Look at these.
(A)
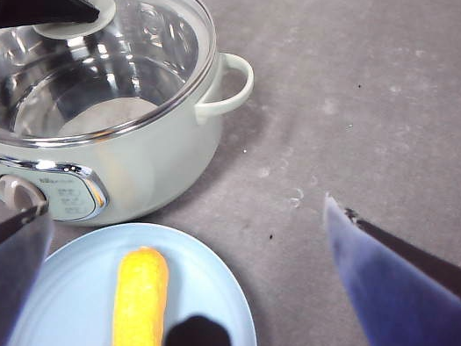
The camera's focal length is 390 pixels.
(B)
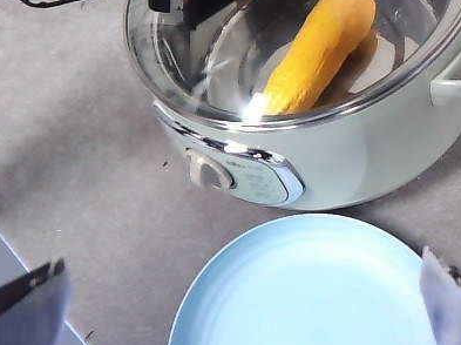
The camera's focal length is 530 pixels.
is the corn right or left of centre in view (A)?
Left.
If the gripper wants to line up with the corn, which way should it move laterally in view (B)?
Right.
